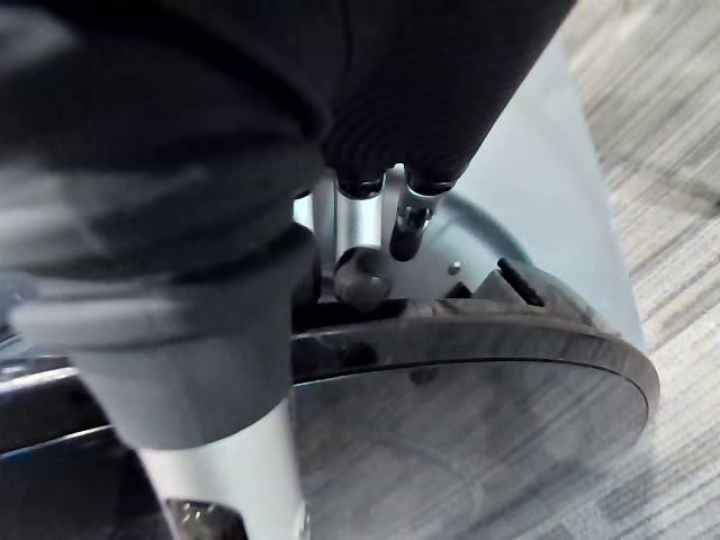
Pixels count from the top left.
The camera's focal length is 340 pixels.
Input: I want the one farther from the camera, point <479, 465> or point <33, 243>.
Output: point <479, 465>
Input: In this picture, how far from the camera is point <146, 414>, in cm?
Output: ~6.5 centimetres
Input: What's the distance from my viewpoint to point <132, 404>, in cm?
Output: ~6.4 centimetres
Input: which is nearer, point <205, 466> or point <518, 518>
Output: point <205, 466>
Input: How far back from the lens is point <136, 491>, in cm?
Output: ~10.0 centimetres
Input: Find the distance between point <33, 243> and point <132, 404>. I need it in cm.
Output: ~3.3 centimetres
